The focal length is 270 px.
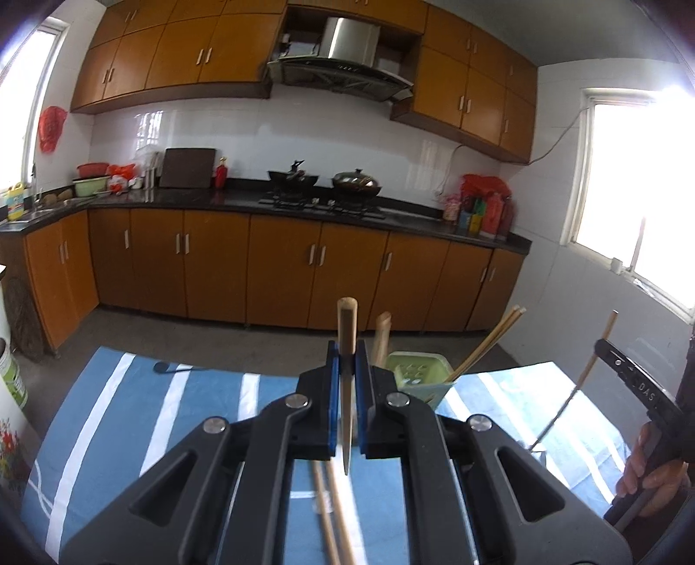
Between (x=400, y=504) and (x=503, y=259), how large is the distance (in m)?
1.775

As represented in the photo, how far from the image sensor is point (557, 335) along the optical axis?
1333 millimetres

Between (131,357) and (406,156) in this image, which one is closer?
(131,357)

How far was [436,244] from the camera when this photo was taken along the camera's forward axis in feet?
4.903

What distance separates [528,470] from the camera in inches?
1.54

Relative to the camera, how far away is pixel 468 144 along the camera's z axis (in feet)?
5.593

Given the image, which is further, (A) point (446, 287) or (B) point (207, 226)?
(A) point (446, 287)

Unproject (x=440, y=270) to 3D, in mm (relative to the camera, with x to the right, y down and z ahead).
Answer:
(579, -80, 1572)

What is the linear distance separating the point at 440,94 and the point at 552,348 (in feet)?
5.913

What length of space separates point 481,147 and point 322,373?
216.8 centimetres

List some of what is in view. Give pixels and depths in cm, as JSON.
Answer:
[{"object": "striped cloth", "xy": [174, 404], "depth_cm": 32.2}]

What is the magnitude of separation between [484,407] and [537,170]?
1.928m

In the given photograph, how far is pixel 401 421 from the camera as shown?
2.55 inches

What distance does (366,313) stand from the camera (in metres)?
1.605

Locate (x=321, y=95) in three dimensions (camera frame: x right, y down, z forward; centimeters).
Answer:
(-17.3, -128.5, 149.8)

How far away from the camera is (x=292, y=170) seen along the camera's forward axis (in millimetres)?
1360

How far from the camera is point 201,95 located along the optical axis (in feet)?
4.123

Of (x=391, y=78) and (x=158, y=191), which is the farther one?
(x=158, y=191)
